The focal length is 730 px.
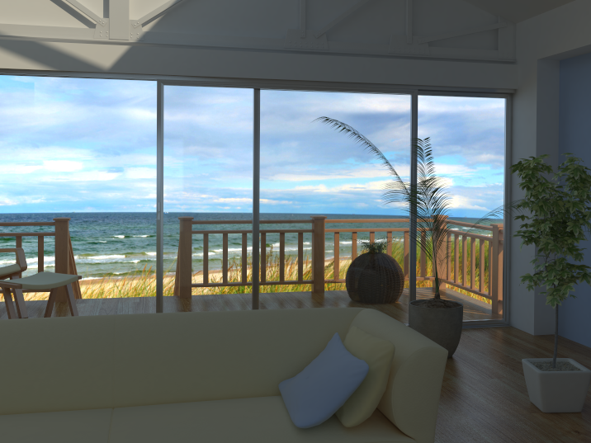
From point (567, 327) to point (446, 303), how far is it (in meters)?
1.27

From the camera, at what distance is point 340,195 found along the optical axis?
5797 mm

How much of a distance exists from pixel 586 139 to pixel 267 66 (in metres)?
2.47

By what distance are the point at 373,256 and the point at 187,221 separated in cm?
150

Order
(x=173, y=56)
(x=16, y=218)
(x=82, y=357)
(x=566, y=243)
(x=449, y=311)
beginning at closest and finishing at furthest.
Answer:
(x=82, y=357)
(x=566, y=243)
(x=449, y=311)
(x=173, y=56)
(x=16, y=218)

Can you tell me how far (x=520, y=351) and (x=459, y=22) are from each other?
269 centimetres

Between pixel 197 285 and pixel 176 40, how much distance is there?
6.06 feet

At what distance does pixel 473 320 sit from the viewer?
6.16 meters

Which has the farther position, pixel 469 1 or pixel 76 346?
pixel 469 1

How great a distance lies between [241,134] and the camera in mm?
5609

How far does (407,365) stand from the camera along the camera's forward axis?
269cm

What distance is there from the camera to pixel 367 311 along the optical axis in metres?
3.39

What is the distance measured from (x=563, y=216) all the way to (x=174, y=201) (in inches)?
113

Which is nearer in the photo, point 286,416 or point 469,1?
point 286,416

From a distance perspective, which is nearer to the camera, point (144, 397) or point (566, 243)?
point (144, 397)

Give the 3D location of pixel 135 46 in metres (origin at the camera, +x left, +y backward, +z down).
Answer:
(1.16, -5.34, -1.28)

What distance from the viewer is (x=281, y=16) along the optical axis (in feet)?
18.5

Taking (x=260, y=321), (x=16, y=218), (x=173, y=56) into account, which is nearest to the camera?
(x=260, y=321)

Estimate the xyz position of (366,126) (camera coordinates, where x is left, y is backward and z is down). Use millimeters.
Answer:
(-565, -5806, -760)

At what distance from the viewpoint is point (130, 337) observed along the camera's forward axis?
124 inches

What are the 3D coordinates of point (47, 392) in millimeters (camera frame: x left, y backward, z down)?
(988, -3014, 679)

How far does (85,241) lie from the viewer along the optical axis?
11.8 metres

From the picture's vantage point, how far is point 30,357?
3035 mm
